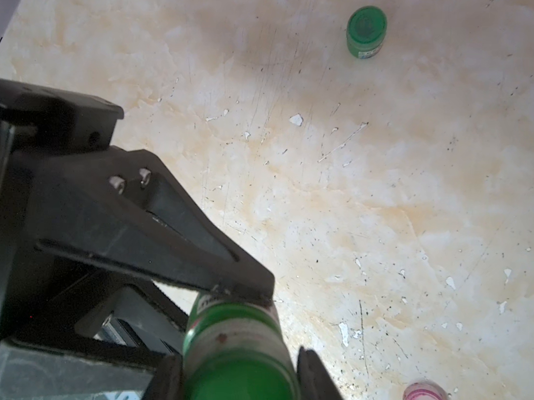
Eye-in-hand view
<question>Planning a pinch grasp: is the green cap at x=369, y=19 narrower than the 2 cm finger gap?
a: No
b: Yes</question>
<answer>a</answer>
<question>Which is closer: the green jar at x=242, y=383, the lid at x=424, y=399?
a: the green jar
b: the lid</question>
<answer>a</answer>
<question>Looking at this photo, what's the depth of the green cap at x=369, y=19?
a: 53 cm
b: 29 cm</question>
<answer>b</answer>
